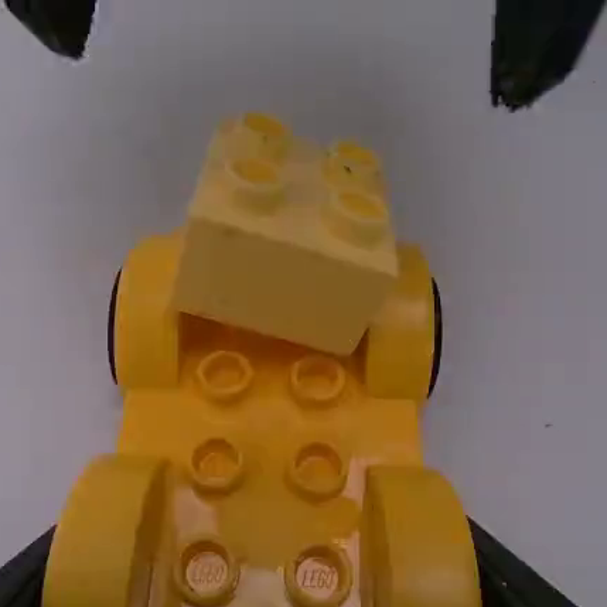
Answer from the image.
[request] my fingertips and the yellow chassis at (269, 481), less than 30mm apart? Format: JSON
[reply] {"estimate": true}
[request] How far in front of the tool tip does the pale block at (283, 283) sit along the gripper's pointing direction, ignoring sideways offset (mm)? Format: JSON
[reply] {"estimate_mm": 11}
